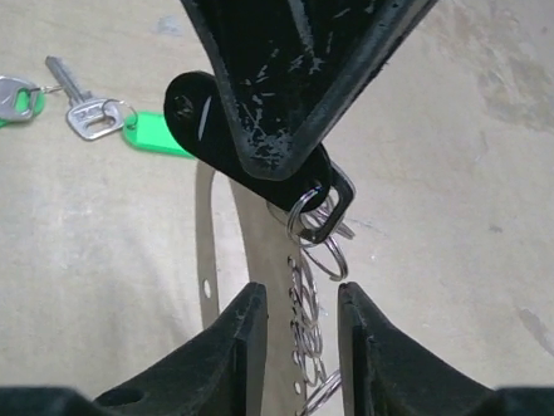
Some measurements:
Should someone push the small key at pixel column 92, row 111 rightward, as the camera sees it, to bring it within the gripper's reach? yes
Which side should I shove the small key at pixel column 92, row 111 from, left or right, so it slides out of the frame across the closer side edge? right
